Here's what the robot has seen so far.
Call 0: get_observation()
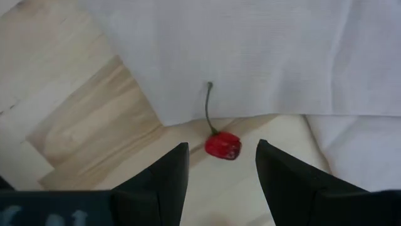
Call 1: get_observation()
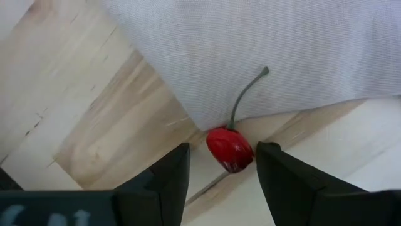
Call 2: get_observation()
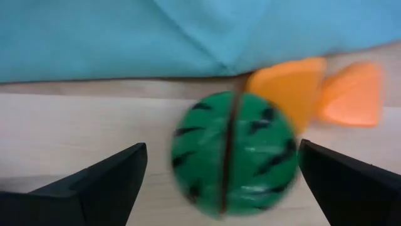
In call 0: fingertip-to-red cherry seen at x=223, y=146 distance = 29mm
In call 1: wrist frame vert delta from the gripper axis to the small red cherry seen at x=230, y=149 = up 8mm
